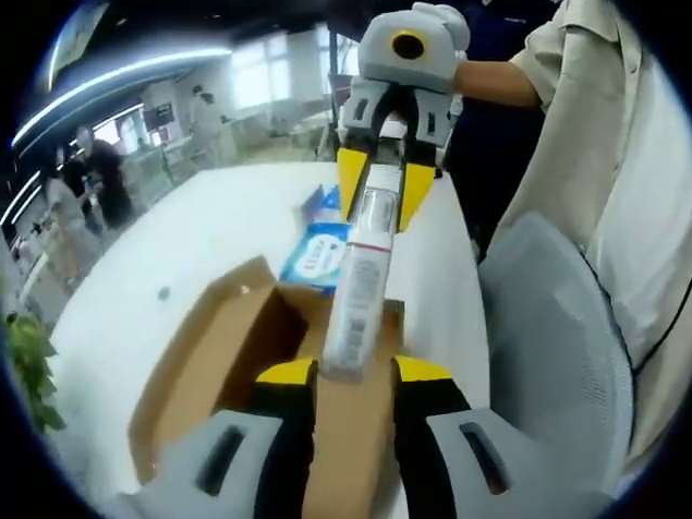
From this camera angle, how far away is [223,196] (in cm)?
68.8

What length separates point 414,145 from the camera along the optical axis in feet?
0.479

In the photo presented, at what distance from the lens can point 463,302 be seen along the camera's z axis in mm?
332

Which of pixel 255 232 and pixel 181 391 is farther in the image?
pixel 255 232

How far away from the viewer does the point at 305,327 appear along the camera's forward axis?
31.5 cm

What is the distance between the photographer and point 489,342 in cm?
32.2

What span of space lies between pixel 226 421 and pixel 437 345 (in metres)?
0.291

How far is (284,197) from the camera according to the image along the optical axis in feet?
2.056

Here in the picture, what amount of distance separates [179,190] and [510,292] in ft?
4.061

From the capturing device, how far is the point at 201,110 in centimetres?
252.9

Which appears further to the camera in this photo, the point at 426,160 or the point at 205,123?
the point at 205,123

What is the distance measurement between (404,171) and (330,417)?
0.859 ft

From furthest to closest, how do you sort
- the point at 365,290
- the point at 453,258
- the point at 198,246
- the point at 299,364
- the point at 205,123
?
the point at 205,123
the point at 198,246
the point at 453,258
the point at 365,290
the point at 299,364

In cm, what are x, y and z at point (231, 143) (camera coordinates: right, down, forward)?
(-206.3, -205.6, 337.0)

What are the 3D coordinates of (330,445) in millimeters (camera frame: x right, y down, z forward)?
(-19, 207, 195)

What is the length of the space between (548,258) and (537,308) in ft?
0.242

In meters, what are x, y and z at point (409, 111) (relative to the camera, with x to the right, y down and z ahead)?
(0.053, -0.127, 0.164)

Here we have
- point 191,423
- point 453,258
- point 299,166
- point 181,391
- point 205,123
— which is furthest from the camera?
point 205,123

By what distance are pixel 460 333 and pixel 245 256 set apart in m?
0.419

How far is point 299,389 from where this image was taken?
80 millimetres

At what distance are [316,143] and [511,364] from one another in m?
2.669

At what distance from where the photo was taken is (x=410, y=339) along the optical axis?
295 millimetres

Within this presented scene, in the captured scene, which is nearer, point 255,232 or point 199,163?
point 255,232
